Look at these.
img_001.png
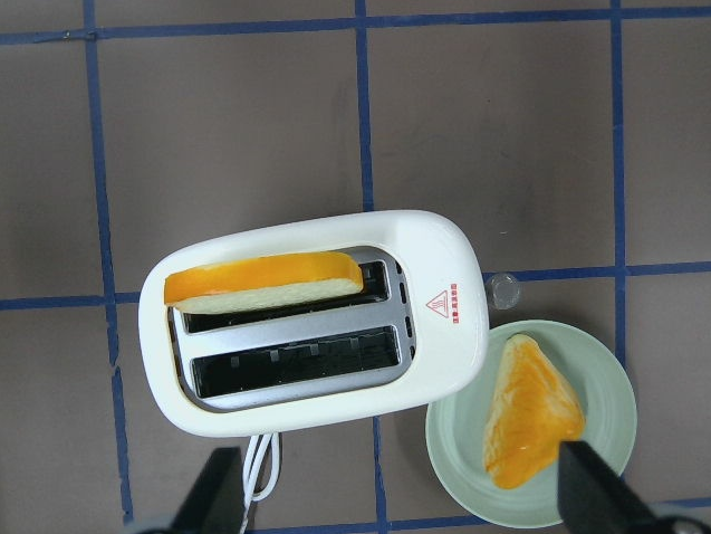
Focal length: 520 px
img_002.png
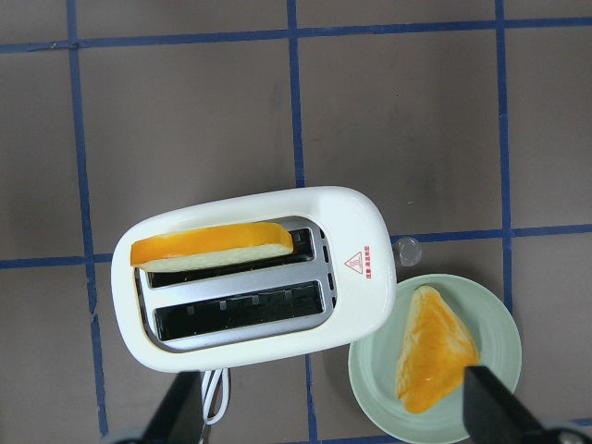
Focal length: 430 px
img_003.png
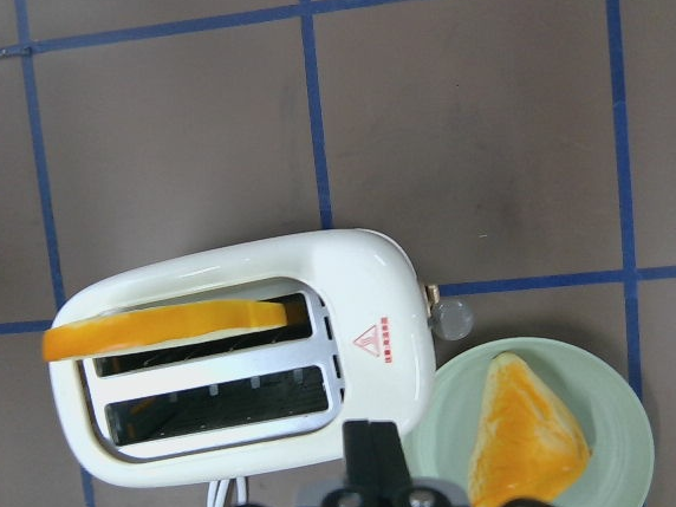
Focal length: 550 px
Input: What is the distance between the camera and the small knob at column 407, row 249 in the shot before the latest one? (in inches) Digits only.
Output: 14.0
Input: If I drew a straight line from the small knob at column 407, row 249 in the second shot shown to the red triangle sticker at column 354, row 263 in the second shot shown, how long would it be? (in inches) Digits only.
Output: 2.1
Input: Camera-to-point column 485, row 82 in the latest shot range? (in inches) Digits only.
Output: 17.3
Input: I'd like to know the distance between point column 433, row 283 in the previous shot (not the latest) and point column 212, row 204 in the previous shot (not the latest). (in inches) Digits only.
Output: 11.3
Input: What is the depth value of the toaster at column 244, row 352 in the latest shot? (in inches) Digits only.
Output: 12.2
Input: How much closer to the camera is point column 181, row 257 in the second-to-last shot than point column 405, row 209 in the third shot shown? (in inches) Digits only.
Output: 7.6
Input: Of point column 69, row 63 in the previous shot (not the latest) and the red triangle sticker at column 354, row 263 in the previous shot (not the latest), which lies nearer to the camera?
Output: red triangle sticker at column 354, row 263 in the previous shot (not the latest)
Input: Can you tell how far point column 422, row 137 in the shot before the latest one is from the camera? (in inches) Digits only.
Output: 19.5
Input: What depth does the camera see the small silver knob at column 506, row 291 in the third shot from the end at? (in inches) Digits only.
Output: 13.8
